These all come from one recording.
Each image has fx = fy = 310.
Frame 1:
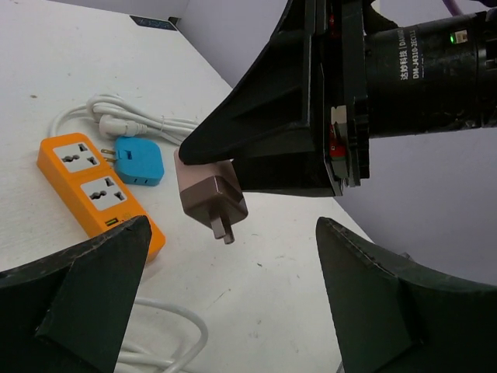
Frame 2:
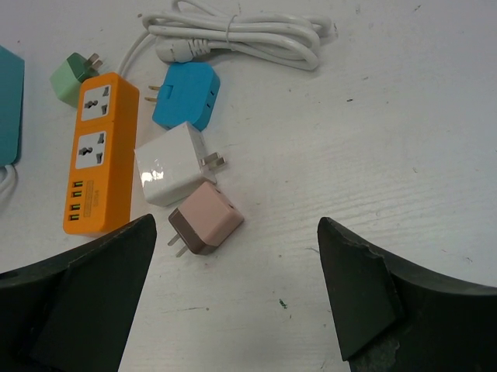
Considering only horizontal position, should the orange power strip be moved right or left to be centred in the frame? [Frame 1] Right
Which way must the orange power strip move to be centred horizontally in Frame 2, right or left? Right
